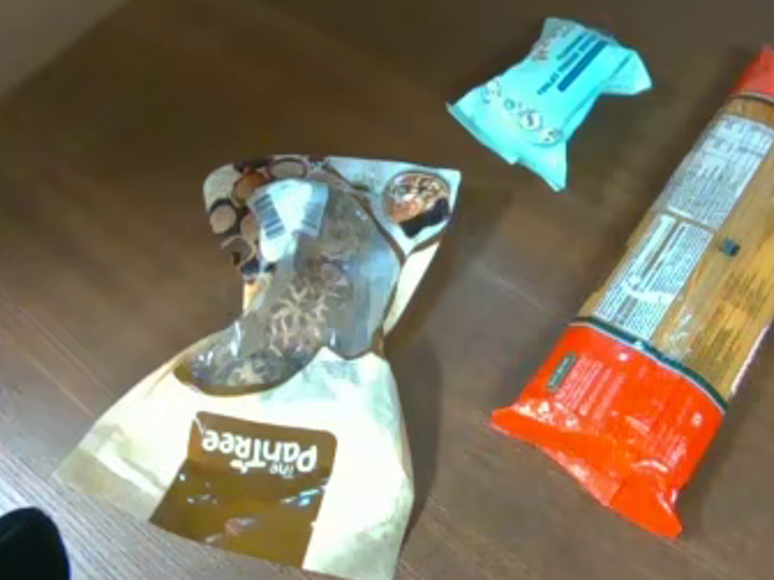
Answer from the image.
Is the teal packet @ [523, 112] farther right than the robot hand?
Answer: yes
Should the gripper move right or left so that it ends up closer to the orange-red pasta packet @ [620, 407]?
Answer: right
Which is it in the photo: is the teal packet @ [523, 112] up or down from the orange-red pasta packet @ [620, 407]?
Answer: up
